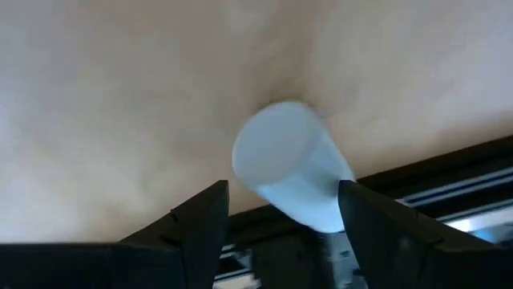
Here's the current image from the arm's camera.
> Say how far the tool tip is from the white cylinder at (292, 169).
1.8 cm
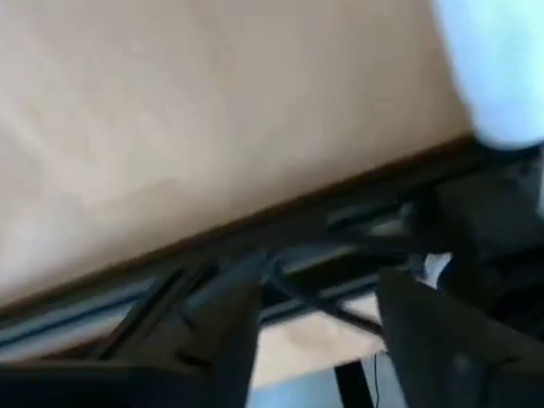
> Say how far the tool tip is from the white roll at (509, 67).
10.9 cm
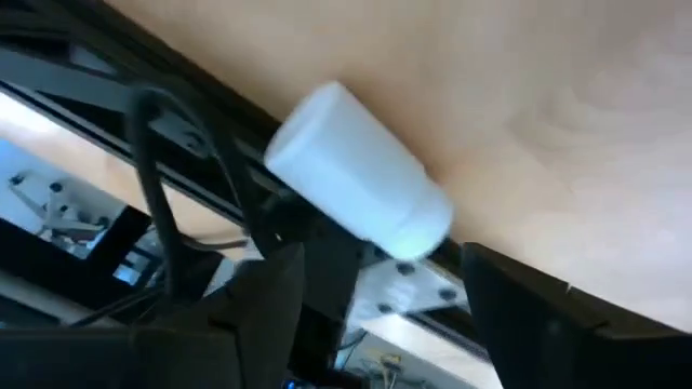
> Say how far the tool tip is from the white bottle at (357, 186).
2.8 cm
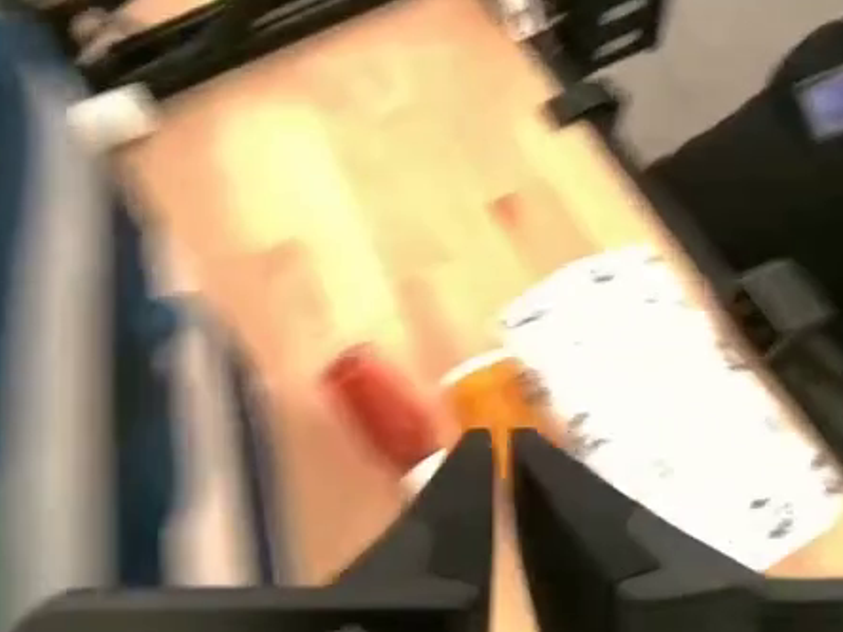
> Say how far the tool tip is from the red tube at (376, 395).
25.3 cm
